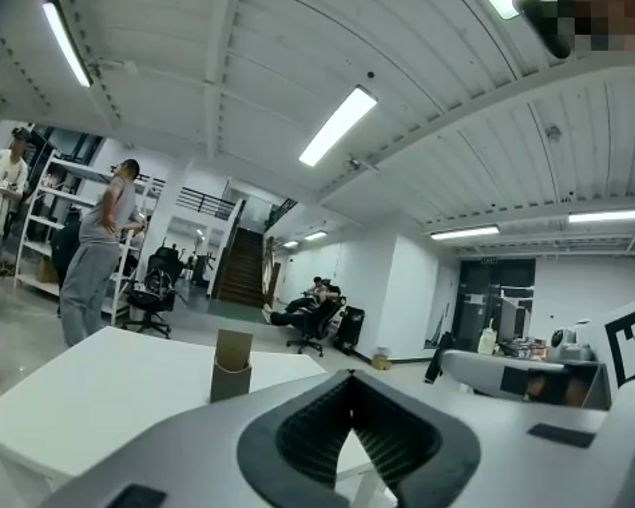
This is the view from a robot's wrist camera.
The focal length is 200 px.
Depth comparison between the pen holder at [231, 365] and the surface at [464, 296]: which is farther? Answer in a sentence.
Looking at the pen holder at [231, 365] and the surface at [464, 296], the one further back is the surface at [464, 296].
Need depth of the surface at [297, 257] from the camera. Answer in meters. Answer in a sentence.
The distance between the camera and the surface at [297, 257] comes out to 6.36 m.
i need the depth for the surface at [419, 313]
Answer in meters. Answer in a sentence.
Along the camera's viewing axis, the surface at [419, 313] is 3.56 m out.
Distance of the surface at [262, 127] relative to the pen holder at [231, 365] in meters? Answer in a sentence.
Going straight from the pen holder at [231, 365] to the surface at [262, 127] covers 2.82 m.
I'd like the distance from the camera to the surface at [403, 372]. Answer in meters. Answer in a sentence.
The distance between the camera and the surface at [403, 372] comes out to 2.87 m.
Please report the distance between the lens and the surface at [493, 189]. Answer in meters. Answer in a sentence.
The surface at [493, 189] lies at roughly 2.06 m from the camera.
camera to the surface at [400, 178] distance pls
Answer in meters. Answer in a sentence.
The surface at [400, 178] is at a depth of 2.65 m.
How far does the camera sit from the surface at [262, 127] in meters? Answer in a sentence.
The camera is separated from the surface at [262, 127] by 2.44 m.
